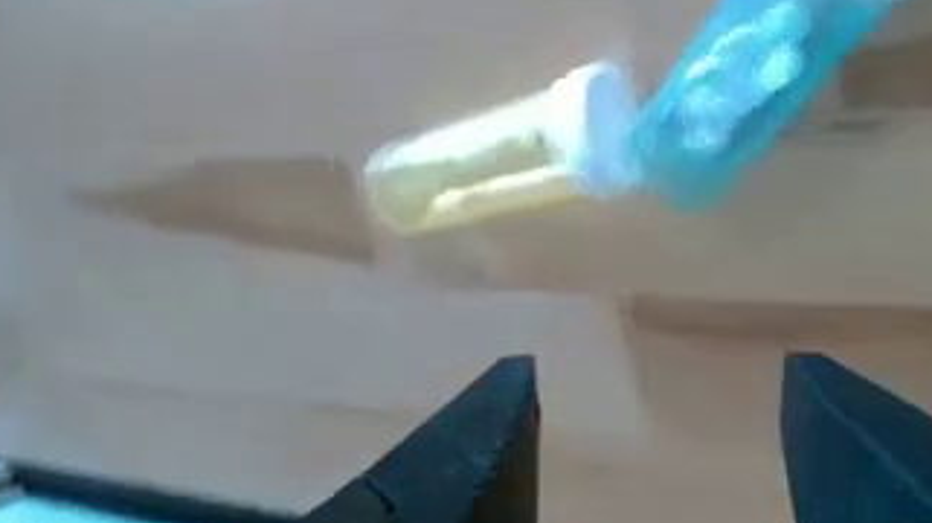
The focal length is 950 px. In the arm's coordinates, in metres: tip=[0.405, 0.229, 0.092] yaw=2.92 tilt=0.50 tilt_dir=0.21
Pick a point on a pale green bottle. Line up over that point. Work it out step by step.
Pale green bottle: at (770, 27)
Spot straight below the gripper: (858, 96)
Gap right in the picture ≈ -0.015 m
Gap up in the picture ≈ 0.015 m
Picture right, in the arm's axes = (cos(yaw), sin(yaw)) = (cos(2.92), sin(2.92)) = (-0.976, 0.220)
Picture up, in the arm's axes = (-sin(yaw), cos(yaw)) = (-0.220, -0.976)
Move = gap right * picture right + gap up * picture up = -0.015 * (-0.976, 0.220) + 0.015 * (-0.220, -0.976) = (0.011, -0.018) m
Target = tip + move = (0.405, 0.229) + (0.011, -0.018) = (0.416, 0.211) m
Distance to move = sqrt(0.011^2 + (-0.018)^2) = 0.021 m
Lined up to begin with (within 0.02 m)? 0.021 >= 0.02, so no
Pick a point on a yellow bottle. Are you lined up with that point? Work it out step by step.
Yellow bottle: at (489, 152)
Spot straight below the gripper: (858, 96)
Gap right in the picture ≈ -0.078 m
Gap up in the picture ≈ -0.026 m
Picture right, in the arm's axes = (cos(yaw), sin(yaw)) = (cos(2.92), sin(2.92)) = (-0.976, 0.220)
Picture up, in the arm's axes = (-sin(yaw), cos(yaw)) = (-0.220, -0.976)
Move = gap right * picture right + gap up * picture up = -0.078 * (-0.976, 0.220) + (-0.026) * (-0.220, -0.976) = (0.082, 0.008) m
Target = tip + move = (0.405, 0.229) + (0.082, 0.008) = (0.487, 0.237) m
Distance to move = sqrt(0.082^2 + 0.008^2) = 0.082 m
Lined up (within 0.02 m)? 0.082 >= 0.02, so no
